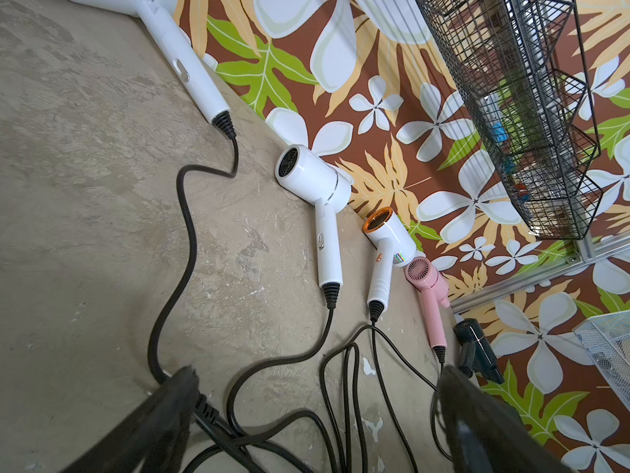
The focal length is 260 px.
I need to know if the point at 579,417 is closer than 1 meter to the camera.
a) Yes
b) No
a) Yes
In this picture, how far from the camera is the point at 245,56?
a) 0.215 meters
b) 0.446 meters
b) 0.446 meters
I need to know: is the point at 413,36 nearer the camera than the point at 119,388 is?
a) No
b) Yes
a) No
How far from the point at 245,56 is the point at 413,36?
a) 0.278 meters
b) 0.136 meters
a) 0.278 meters
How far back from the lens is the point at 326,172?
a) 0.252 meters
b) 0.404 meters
b) 0.404 meters
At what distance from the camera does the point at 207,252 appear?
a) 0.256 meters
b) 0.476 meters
a) 0.256 meters
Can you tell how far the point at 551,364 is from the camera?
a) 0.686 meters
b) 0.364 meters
a) 0.686 meters
